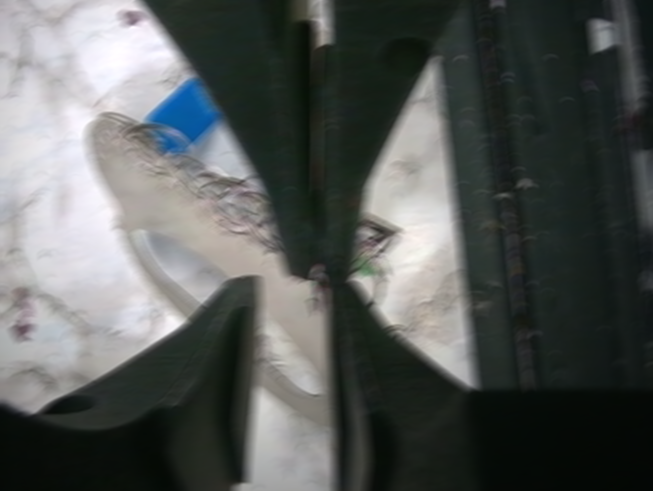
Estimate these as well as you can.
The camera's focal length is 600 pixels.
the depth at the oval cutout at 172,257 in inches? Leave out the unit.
10.9

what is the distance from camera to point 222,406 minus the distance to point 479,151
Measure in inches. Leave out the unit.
-7.3

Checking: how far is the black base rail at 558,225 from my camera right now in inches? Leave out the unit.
11.6

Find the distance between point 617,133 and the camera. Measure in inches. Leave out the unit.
11.6

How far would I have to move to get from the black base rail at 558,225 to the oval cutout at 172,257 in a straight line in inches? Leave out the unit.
7.4

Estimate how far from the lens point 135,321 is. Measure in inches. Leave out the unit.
10.9

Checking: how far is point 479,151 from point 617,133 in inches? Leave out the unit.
2.8

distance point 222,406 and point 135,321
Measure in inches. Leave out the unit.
7.3

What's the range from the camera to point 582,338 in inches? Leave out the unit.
11.8

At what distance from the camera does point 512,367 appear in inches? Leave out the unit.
11.8

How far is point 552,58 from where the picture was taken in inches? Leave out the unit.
11.3

